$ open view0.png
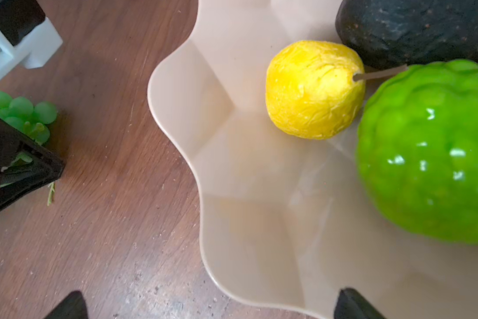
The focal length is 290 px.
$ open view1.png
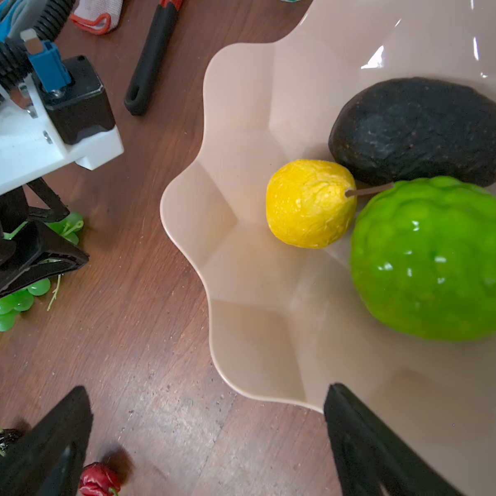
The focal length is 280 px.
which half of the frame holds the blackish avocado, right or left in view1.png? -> Right.
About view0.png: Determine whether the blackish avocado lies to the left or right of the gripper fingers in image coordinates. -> Right.
